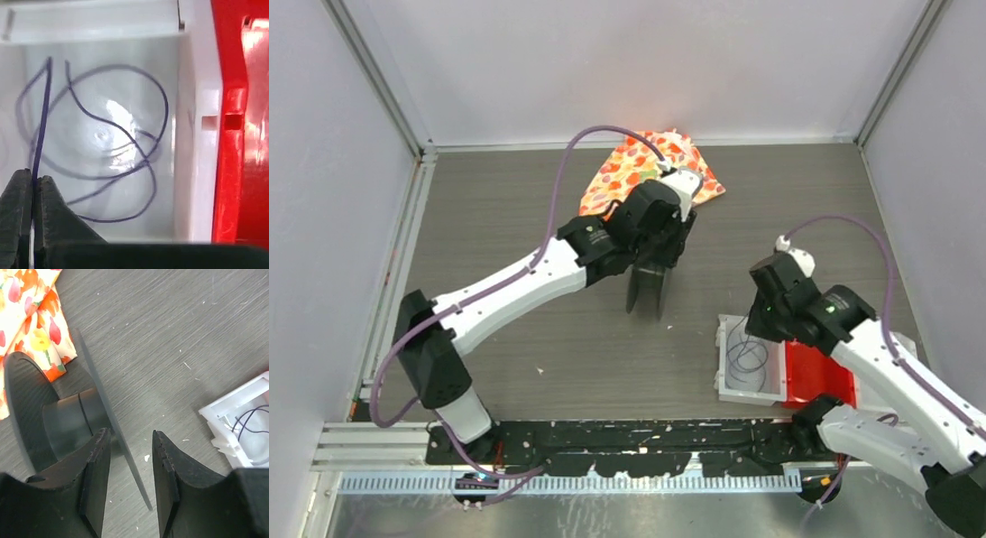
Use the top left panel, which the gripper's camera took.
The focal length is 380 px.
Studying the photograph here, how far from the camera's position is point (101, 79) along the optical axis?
0.824 feet

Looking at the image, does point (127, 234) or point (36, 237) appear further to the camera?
point (127, 234)

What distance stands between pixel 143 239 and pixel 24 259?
22.8cm

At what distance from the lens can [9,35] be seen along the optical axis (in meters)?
0.200

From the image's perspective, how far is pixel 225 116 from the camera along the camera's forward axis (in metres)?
0.180

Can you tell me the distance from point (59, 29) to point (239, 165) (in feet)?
0.363

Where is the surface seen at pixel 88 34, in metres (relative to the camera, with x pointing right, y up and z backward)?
(-0.024, 0.052, -0.200)

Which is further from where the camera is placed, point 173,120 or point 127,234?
point 127,234

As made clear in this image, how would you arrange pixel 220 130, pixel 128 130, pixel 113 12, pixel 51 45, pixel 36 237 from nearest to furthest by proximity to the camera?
pixel 36 237 < pixel 220 130 < pixel 113 12 < pixel 51 45 < pixel 128 130

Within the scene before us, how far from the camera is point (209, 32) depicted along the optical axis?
19.1 cm

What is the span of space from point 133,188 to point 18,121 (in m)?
0.098

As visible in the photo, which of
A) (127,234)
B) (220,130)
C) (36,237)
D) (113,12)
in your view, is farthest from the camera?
(127,234)

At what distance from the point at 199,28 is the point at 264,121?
9.4 centimetres

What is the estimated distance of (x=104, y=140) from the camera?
266 mm

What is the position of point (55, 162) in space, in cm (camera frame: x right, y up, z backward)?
(-5.7, -2.0, -27.1)

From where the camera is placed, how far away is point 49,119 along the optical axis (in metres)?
0.261

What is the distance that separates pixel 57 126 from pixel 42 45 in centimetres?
5.7

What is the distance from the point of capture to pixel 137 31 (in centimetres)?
20.1

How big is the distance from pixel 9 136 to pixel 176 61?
11.2 centimetres

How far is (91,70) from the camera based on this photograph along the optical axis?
249 millimetres

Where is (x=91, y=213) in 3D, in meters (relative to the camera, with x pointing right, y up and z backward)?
(-0.032, -0.059, -0.286)

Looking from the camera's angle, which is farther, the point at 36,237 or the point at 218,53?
the point at 218,53

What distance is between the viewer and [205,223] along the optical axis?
0.198 meters
